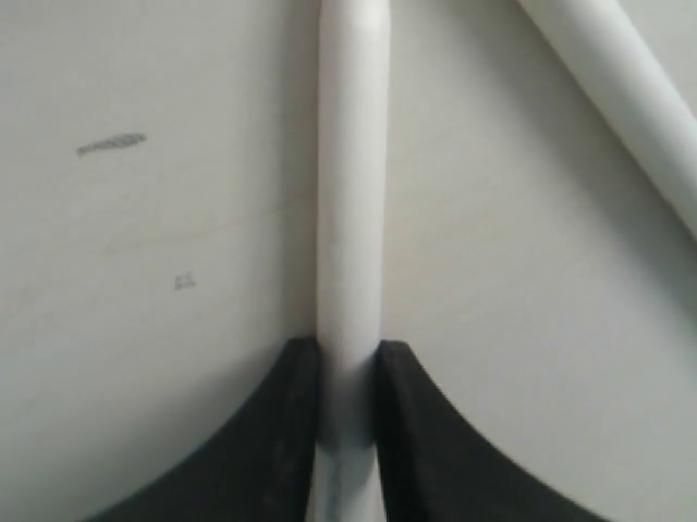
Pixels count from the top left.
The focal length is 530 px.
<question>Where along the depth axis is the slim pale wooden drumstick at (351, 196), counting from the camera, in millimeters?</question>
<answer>104 millimeters</answer>
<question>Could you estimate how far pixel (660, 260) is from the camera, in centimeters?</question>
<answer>12.7 centimeters</answer>
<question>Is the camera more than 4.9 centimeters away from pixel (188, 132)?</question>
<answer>yes</answer>
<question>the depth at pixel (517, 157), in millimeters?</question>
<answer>118 millimeters</answer>
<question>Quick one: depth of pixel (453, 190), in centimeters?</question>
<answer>11.7 centimeters</answer>
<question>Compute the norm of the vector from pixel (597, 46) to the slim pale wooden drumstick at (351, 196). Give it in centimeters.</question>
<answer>5.9 centimeters</answer>
